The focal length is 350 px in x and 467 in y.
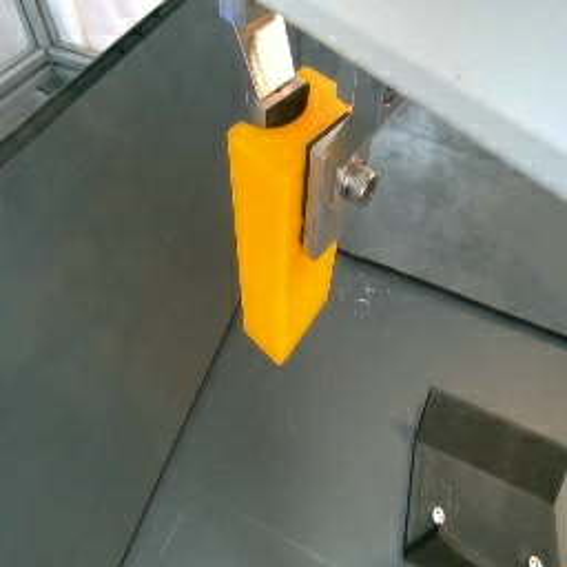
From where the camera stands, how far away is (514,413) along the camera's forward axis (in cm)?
34.4

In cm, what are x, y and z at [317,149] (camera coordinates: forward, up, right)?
(11.5, 3.4, 1.4)

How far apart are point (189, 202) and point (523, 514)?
373 millimetres

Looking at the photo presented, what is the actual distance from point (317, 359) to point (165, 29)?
30.6cm

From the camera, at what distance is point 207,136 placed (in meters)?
0.38

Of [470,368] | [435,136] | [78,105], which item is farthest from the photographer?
[435,136]

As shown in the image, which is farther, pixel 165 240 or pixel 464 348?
pixel 464 348

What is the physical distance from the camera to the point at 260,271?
156mm

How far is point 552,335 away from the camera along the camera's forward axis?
15.26 inches

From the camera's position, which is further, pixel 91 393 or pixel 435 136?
pixel 435 136

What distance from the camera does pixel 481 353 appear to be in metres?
0.38

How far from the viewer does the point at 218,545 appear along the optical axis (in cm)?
28.2

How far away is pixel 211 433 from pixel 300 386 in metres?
0.09

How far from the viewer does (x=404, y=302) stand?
405 millimetres

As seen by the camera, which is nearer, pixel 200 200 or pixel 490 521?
pixel 490 521

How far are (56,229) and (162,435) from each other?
0.506ft

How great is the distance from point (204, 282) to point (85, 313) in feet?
0.39

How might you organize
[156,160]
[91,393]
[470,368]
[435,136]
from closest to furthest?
[91,393]
[156,160]
[470,368]
[435,136]

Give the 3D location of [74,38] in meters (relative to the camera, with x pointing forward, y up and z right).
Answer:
(0.658, 0.356, -0.389)

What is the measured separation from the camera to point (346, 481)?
0.31 metres

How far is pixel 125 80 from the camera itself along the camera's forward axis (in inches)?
12.69

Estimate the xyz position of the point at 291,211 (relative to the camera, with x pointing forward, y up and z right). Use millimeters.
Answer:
(128, 21, 5)

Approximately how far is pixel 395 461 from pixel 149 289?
25.5 centimetres
